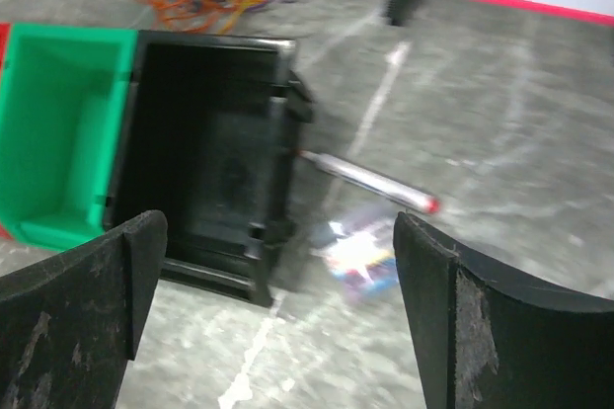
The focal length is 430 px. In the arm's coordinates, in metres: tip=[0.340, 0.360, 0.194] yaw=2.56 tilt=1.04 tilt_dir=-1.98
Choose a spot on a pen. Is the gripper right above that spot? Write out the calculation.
Pen: at (372, 183)
Where the gripper would land: (357, 229)
Gap right in the picture: about 0.013 m
Gap up in the picture: about 0.033 m
Picture right, in the arm's axes = (cos(yaw), sin(yaw)) = (cos(2.56), sin(2.56)) = (-0.836, 0.549)
Picture up, in the arm's axes = (-sin(yaw), cos(yaw)) = (-0.549, -0.836)
Move = gap right * picture right + gap up * picture up = 0.013 * (-0.836, 0.549) + 0.033 * (-0.549, -0.836) = (-0.029, -0.020) m
New position = tip + move = (0.340, 0.360) + (-0.029, -0.020) = (0.311, 0.340) m
Distance to move = sqrt((-0.029)^2 + (-0.020)^2) = 0.035 m
Lined up (within 0.02 m)? 0.035 >= 0.02, so no
